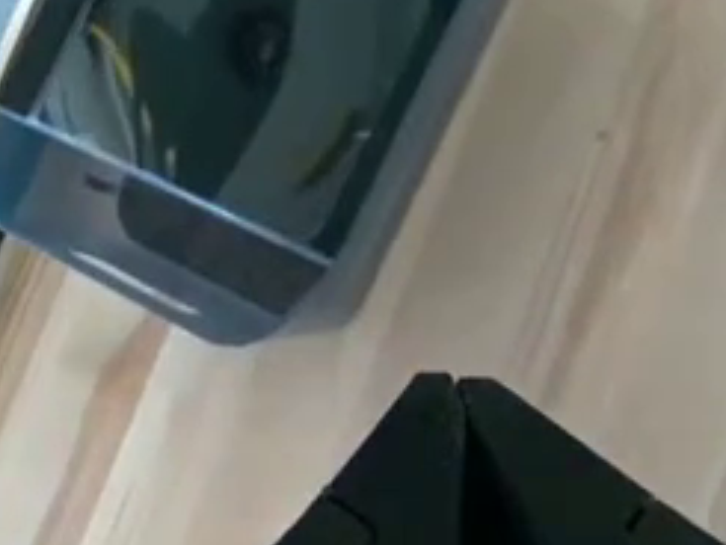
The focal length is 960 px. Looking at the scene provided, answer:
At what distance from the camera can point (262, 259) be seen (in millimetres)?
345

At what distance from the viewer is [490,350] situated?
0.37m

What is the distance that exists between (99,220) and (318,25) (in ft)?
0.35

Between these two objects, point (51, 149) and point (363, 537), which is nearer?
point (363, 537)

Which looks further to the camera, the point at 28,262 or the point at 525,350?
the point at 28,262

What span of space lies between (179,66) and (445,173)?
111mm

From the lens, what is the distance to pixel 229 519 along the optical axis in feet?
1.27

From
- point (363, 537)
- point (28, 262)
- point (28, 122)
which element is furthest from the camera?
point (28, 262)

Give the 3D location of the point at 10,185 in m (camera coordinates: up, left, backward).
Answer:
(0.032, 0.129, -0.354)

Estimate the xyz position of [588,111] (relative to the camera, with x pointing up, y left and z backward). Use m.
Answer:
(0.062, -0.087, -0.369)

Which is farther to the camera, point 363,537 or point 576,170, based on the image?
point 576,170

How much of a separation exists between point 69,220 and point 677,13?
24.2cm

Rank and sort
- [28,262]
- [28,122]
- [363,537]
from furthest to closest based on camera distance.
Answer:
[28,262]
[28,122]
[363,537]

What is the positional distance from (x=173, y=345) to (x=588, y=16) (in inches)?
8.55

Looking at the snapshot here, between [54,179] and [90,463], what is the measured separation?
12.9 cm

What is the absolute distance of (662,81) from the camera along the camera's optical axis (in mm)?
362

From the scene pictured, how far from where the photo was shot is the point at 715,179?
352 mm

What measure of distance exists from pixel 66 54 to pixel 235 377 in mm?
143

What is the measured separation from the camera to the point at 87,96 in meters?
0.35

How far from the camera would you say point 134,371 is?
0.41m

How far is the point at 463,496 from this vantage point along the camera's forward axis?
0.09 metres

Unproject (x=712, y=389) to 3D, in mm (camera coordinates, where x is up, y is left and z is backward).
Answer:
(-42, -125, -341)

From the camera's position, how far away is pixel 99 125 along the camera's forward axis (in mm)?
354
